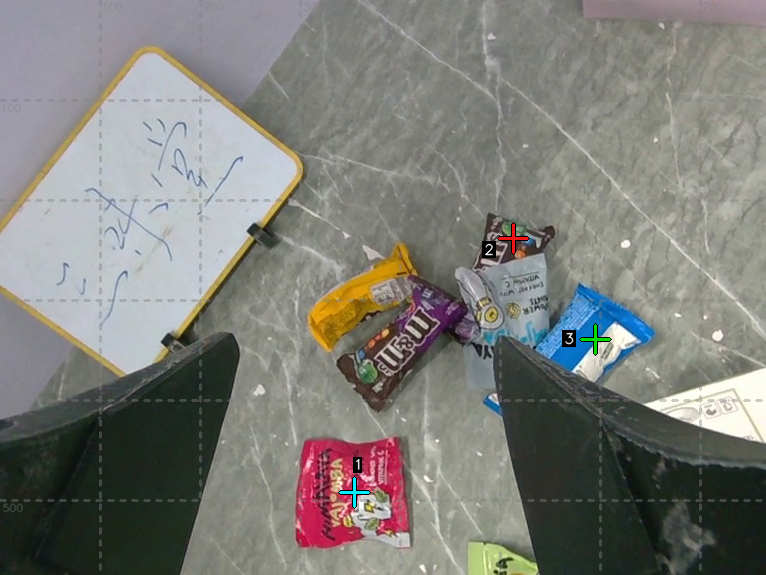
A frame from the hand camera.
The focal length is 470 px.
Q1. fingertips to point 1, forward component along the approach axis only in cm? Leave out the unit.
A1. 4.3

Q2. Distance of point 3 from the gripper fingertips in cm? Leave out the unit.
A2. 25.1

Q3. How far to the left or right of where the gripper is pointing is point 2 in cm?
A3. 10.6 right

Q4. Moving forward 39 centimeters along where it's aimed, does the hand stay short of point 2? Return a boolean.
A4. false

